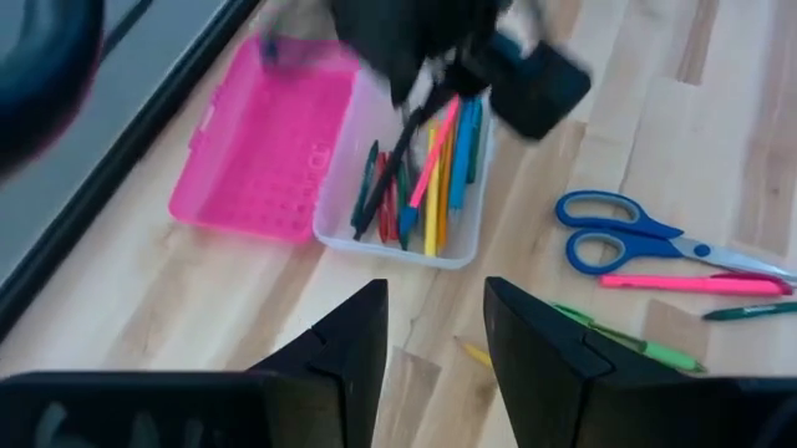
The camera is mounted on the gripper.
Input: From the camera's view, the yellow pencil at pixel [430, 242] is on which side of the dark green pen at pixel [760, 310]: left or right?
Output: left
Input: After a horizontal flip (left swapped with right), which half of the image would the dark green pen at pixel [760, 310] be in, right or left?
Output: left
